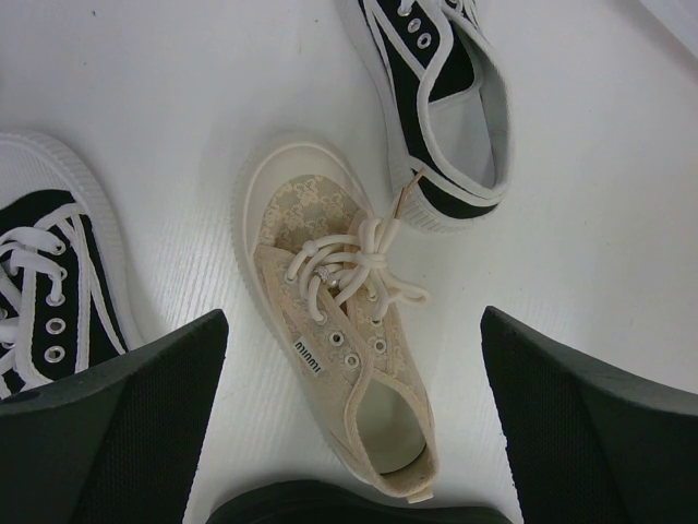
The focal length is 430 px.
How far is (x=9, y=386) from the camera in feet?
0.754

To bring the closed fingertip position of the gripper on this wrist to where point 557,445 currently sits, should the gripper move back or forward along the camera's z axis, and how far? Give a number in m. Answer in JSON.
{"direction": "back", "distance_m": 0.058}

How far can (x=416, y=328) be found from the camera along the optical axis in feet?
1.105

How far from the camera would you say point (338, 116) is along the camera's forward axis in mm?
317

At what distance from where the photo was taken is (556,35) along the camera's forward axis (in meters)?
0.351

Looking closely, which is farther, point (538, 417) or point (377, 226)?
point (377, 226)

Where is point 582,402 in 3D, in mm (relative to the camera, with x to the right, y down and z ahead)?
(44, 26, 81)

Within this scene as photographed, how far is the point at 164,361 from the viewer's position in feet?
0.332

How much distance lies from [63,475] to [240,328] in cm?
24.5

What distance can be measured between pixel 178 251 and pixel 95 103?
0.112 metres

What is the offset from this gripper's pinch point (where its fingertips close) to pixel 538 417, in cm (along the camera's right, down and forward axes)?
(4.5, 1.8, -4.8)

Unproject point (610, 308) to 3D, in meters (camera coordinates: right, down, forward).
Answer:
(0.224, 0.039, 0.373)

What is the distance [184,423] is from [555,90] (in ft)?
1.217

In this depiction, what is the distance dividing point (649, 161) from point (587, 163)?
0.064m

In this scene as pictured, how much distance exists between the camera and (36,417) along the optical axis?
6.2cm

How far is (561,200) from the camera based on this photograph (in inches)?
14.09

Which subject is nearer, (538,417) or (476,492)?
(538,417)

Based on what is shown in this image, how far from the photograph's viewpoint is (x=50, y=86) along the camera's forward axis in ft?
0.912

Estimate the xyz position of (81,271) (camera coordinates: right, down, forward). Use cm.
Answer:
(-15.5, 0.4, 23.9)

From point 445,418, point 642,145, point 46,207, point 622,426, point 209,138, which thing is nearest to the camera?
point 622,426

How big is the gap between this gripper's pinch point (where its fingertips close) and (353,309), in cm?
11.0

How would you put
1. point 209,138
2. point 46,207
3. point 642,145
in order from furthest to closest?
point 642,145
point 209,138
point 46,207

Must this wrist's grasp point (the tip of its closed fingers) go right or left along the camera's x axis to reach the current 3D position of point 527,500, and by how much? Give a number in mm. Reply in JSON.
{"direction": "right", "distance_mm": 46}

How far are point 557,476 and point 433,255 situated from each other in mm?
252

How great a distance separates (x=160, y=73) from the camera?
29.1 cm

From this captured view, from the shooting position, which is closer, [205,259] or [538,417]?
[538,417]

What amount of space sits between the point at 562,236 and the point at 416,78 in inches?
7.88
